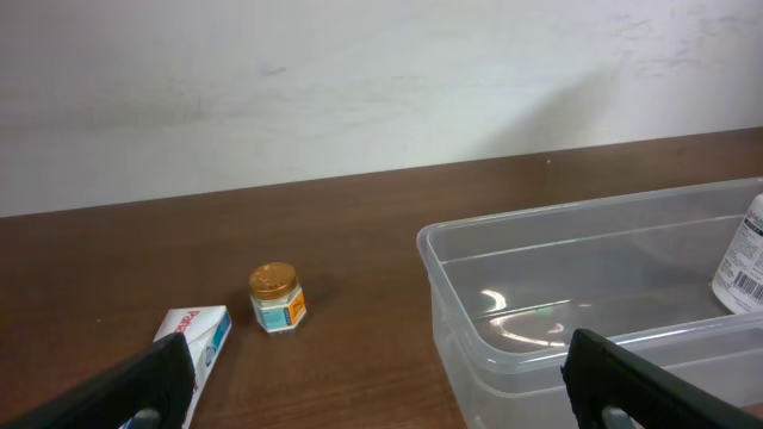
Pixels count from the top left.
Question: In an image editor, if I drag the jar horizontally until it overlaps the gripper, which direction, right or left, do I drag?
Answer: Right

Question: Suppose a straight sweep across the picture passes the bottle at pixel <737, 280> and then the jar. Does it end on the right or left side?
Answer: Left

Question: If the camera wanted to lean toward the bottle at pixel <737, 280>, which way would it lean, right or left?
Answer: Right

